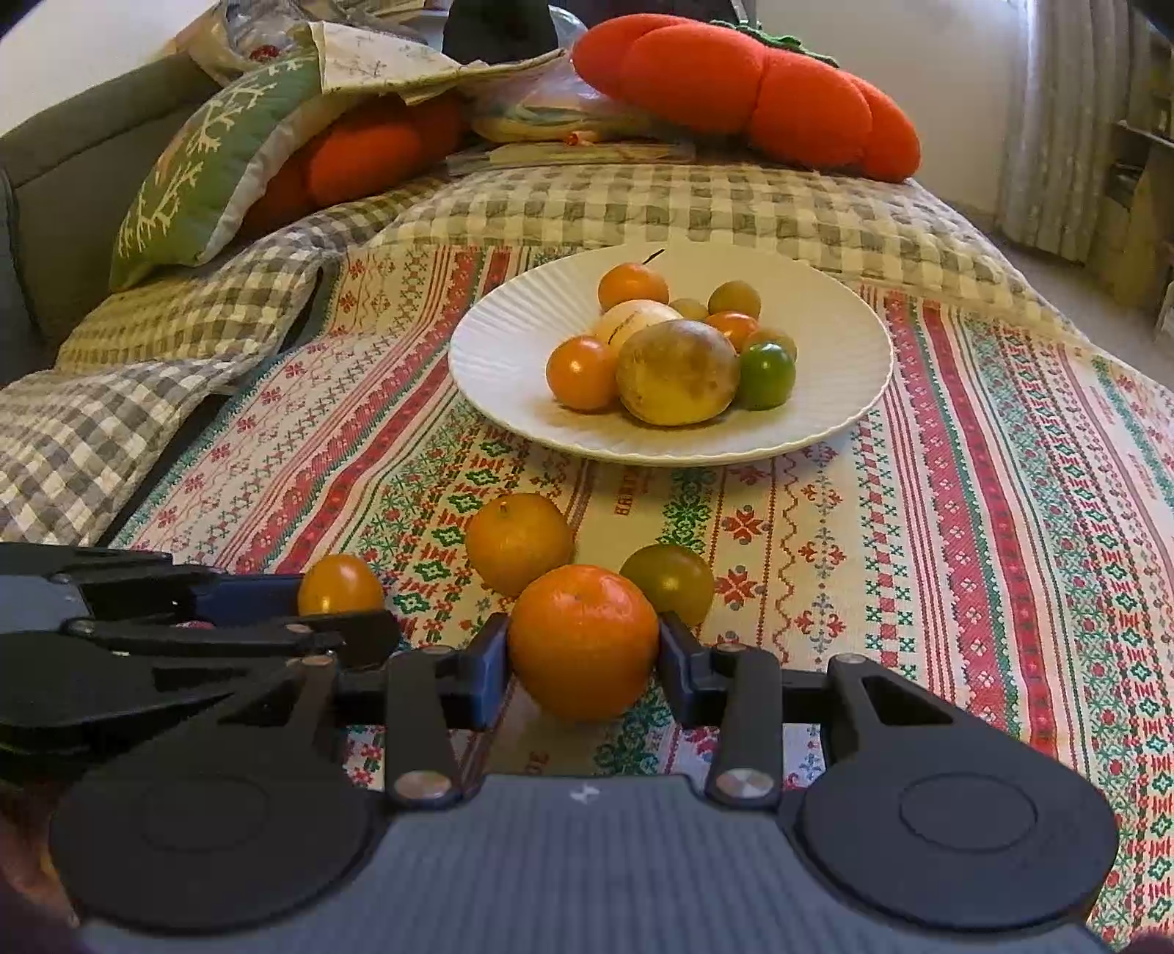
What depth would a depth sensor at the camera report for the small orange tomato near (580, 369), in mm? Maybe 223mm.
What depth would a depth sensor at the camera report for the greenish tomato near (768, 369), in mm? Maybe 216mm.
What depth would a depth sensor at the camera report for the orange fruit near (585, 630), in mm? Maybe 119mm.
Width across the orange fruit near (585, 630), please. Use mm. roughly 36mm
